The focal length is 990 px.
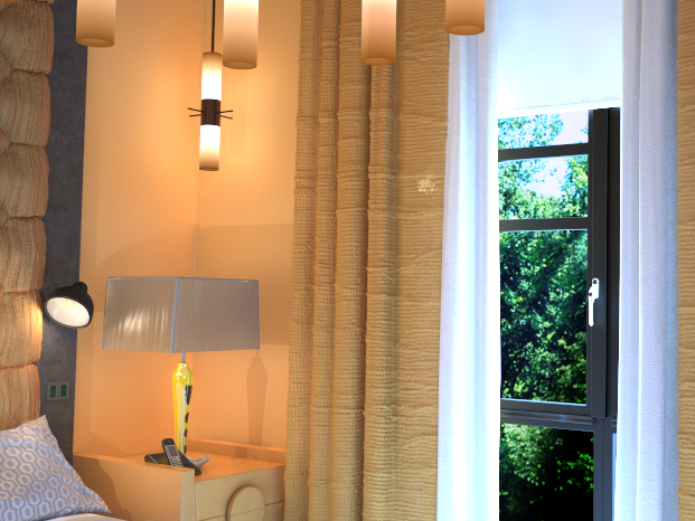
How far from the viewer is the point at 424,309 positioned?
3871mm

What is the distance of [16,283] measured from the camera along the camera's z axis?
401 centimetres

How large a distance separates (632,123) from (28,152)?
235cm

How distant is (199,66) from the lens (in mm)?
4905

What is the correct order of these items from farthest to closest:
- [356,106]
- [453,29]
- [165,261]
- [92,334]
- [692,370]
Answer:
[165,261], [92,334], [356,106], [692,370], [453,29]

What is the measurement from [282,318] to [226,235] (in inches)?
20.8

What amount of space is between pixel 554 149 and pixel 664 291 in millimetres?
928

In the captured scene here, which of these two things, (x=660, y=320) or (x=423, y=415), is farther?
(x=423, y=415)

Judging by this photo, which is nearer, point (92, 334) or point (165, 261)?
point (92, 334)

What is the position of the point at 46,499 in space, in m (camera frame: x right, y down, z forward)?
(-1.07, 0.86, 3.68)

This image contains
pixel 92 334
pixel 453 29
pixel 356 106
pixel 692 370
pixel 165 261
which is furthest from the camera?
pixel 165 261

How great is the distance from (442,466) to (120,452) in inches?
61.2

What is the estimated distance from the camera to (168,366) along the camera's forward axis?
4738mm

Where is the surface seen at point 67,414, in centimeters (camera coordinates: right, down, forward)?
(-115, 64, 424)

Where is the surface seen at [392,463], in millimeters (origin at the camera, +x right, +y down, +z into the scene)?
(178, 802, 3935)

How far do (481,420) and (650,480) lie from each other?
72cm

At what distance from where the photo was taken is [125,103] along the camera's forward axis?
4.55 metres

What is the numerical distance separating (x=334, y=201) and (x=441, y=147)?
539mm

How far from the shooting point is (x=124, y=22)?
4.54 meters

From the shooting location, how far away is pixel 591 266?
3.87 metres

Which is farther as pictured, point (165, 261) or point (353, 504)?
point (165, 261)

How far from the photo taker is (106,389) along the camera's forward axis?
4461 millimetres

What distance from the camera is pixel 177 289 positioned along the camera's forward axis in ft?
13.0
